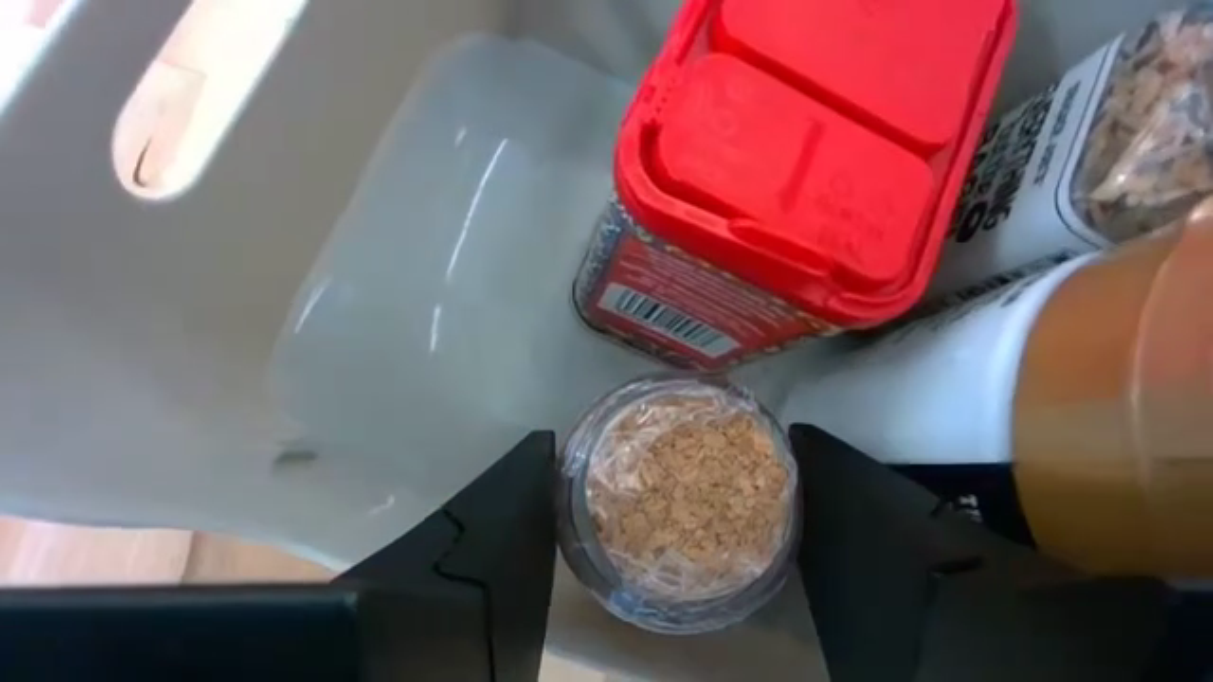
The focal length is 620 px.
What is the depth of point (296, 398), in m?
0.136
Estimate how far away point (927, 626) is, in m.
0.062
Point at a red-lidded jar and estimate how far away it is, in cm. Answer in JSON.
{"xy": [806, 116], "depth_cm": 7.6}
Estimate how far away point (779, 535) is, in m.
0.084
